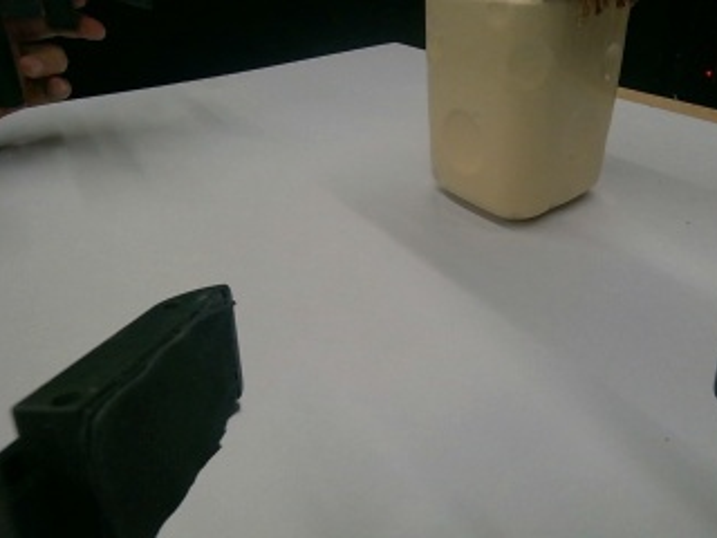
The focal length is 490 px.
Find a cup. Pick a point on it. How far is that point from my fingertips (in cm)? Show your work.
Where the fingertips would meet: at (472, 297), depth: about 11.2 cm
Cup: at (523, 101), depth: about 22.3 cm
Forward = object depth - fingertip depth = 22.3 - 11.2 = 11.1 cm
Right of the fingertips: about 3.2 cm
Down from the fingertips: about -8.3 cm
Distance = sqrt(forward^2 + right^2 + down^2) = sqrt(11.1^2 + 3.2^2 + (-8.3)^2) = 14.2 cm
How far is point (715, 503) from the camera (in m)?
0.137
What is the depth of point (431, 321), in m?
0.206
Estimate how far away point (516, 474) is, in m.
0.147
